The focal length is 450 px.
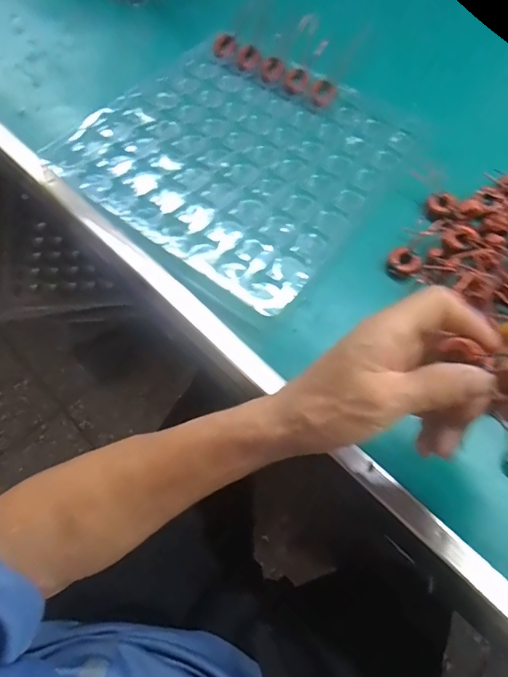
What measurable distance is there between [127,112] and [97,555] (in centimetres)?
41.4

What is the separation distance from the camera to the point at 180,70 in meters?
0.513

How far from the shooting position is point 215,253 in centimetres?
38.5

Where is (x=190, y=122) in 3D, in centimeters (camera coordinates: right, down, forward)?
(-6.7, -22.9, 47.7)

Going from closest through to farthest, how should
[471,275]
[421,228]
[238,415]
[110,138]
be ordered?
[238,415]
[471,275]
[421,228]
[110,138]

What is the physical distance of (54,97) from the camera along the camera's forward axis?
1.657 feet

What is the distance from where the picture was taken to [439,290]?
247 millimetres

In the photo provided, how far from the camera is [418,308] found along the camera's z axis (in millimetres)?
245

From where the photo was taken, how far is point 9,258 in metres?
0.845

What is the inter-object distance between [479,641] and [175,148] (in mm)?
1044

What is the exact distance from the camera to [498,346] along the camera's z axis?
0.244 meters

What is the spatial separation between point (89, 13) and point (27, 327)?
2.417ft

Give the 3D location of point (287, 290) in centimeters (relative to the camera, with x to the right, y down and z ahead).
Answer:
(2.7, -3.9, 36.7)

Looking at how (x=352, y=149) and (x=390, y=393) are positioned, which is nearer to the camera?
(x=390, y=393)

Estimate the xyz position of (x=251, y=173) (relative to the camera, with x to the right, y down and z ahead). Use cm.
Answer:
(-0.2, -16.1, 44.0)

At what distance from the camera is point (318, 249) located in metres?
0.397

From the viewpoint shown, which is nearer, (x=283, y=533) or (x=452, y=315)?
(x=452, y=315)

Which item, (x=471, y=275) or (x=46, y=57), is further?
(x=46, y=57)

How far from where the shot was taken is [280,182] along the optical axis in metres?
0.436

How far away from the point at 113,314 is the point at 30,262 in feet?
0.674

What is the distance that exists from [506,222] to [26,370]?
3.574ft

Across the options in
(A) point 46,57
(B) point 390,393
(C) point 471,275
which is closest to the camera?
(B) point 390,393

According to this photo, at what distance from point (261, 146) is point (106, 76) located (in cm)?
25.3
